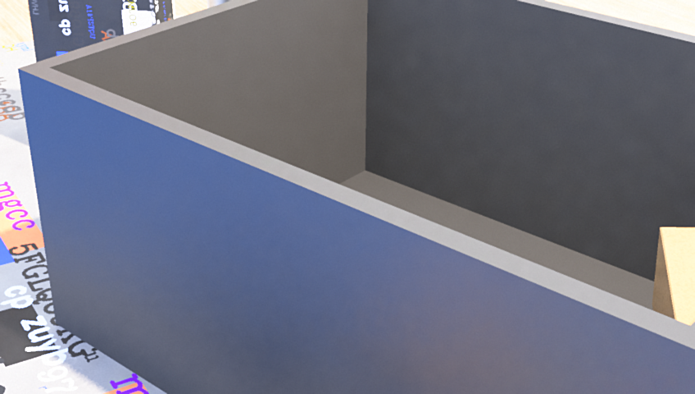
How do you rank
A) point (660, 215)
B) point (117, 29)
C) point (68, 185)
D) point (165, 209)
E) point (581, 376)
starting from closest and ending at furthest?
point (581, 376)
point (165, 209)
point (68, 185)
point (660, 215)
point (117, 29)

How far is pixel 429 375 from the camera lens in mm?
452

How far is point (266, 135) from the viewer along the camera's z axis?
2.444ft

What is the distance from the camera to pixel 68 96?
562mm

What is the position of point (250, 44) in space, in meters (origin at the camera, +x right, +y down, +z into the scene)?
(-0.064, -0.101, 0.704)

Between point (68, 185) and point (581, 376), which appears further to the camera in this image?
point (68, 185)

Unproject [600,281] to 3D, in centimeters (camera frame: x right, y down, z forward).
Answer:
(16.8, 5.6, 70.6)

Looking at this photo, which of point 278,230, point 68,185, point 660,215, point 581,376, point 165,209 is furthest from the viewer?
point 660,215

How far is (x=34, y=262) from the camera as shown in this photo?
2.394ft

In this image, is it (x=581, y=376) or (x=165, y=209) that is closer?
(x=581, y=376)

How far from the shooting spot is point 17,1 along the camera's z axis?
10.847 feet

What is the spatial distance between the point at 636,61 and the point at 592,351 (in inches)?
12.43

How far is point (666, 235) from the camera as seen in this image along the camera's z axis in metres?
0.61

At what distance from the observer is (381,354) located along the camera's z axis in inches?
18.42

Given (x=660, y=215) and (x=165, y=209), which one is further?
(x=660, y=215)

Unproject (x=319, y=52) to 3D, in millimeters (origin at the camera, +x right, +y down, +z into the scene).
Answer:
(-20, -103, 761)

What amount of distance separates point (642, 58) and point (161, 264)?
31.9cm

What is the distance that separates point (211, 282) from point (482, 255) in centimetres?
17.4

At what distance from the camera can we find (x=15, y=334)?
65.5 cm

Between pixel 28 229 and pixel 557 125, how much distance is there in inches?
15.10

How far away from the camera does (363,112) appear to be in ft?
2.70

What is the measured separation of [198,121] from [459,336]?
1.025 feet

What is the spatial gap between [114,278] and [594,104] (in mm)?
323
